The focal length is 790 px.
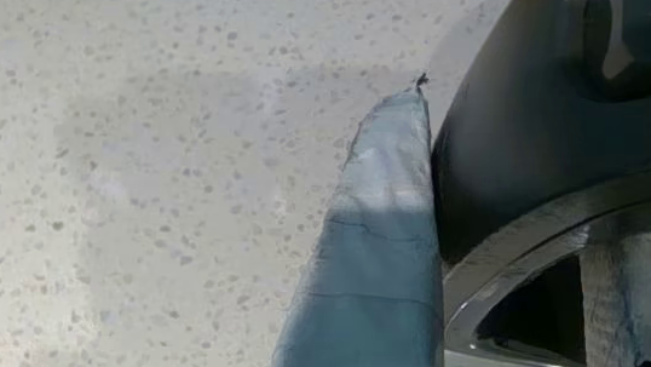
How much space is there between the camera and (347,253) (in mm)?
97

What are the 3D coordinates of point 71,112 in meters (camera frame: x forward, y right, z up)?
(0.335, -0.102, 0.030)

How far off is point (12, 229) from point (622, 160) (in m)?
0.283

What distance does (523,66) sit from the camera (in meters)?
0.095

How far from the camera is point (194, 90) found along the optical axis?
1.103ft

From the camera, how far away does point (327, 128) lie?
0.327m

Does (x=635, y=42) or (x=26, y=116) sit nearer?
(x=635, y=42)

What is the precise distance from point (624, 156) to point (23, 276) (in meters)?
0.276

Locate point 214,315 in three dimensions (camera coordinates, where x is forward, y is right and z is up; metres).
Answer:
(0.302, -0.040, -0.049)

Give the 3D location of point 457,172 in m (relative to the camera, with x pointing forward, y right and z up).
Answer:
(0.107, 0.018, 0.001)

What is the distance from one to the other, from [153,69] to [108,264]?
85 mm

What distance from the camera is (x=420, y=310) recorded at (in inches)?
3.51

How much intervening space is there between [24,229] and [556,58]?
0.271 meters

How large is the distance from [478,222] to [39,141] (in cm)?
26.8

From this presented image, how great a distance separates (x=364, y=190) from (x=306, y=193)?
21.2 cm

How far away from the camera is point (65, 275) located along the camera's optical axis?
31.1 centimetres

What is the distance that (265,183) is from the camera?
32.0 centimetres

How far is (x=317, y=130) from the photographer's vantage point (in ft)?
1.071

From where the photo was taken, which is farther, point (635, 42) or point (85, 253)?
point (85, 253)

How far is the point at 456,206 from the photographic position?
0.106 metres
